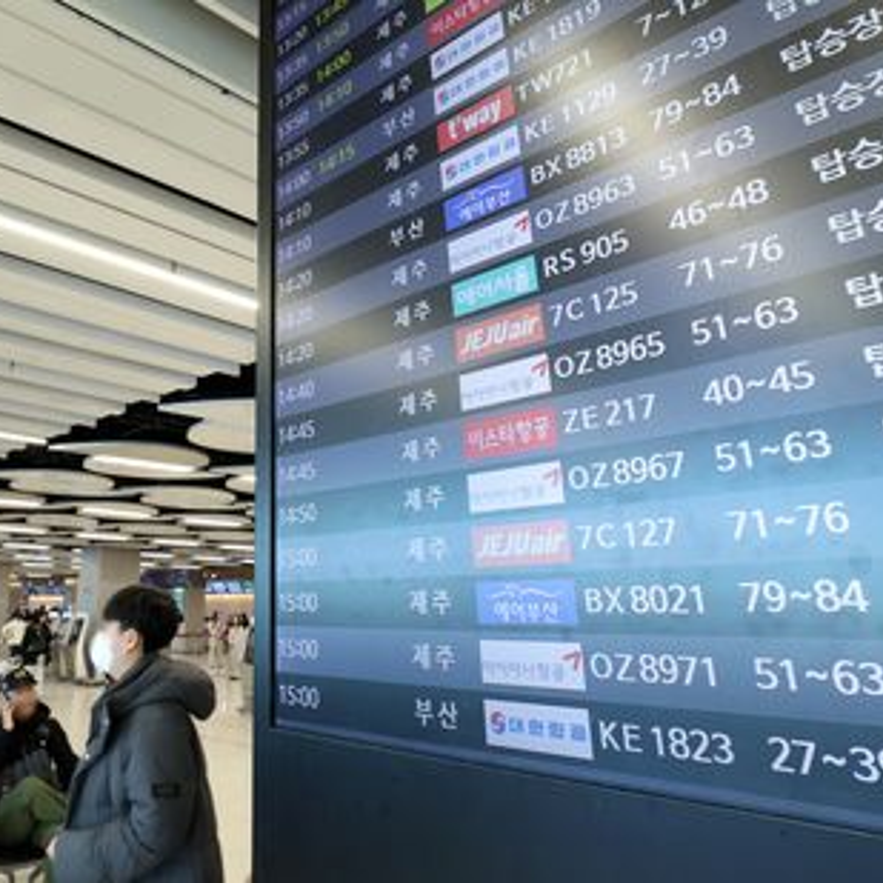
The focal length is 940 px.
the spot at (724, 410) z distance from camera (cm): 154
the man in black padded jacket @ (21, 770) z distance from camera (cm): 450
the spot at (81, 7) z distance from camera (cm): 296
the spot at (775, 592) z distance from camera (cm): 146
the spot at (712, 481) z distance from camera (cm): 153
dist the man in black padded jacket @ (21, 770) to the spot at (712, 481) (cm): 392
true distance the spot at (81, 7) to the spot at (724, 410) (cm): 239
